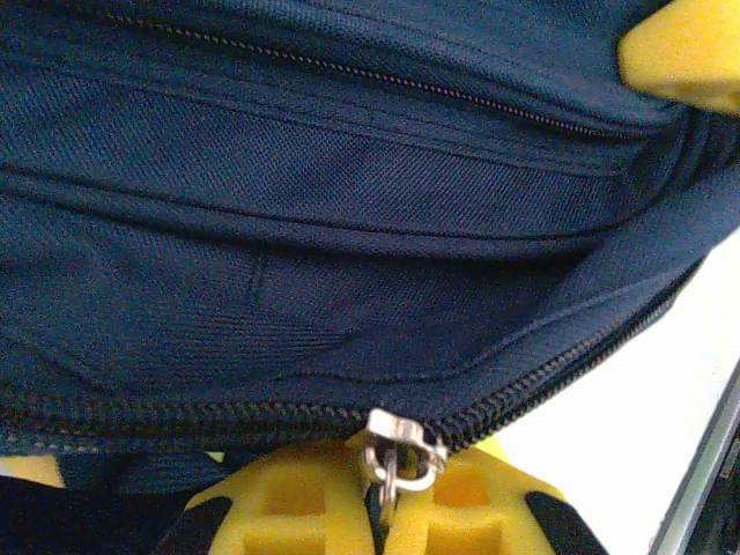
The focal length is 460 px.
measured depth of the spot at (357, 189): 11.8 cm
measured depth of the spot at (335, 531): 5.7 cm
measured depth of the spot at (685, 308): 36.4 cm
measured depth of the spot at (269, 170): 11.3 cm
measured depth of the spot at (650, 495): 30.8 cm
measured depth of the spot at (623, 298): 9.7 cm
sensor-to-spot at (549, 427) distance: 25.7 cm
